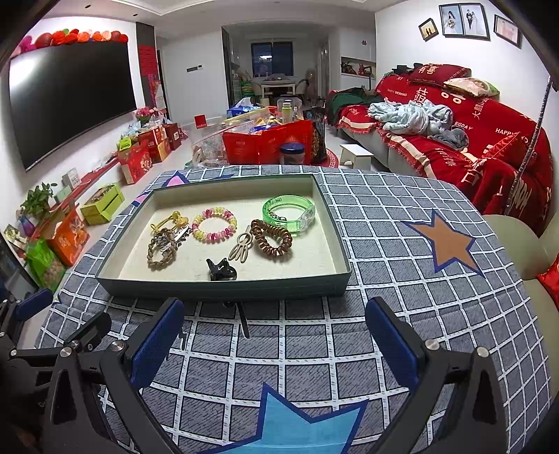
[INFO] sensor-to-point [111, 315] distance (cm): 19
[INFO] sensor-to-point [405, 204] distance (cm): 33
[INFO] sensor-to-point [186, 145] distance (cm): 265
[INFO] sensor-to-point [277, 183] distance (cm): 35
[INFO] sensor-to-point [167, 154] distance (cm): 234
[INFO] sensor-to-point [303, 58] distance (cm): 409
[INFO] distance camera to point [164, 70] (cm): 310
[INFO] line length point [405, 204] to point [167, 154] (cm): 275
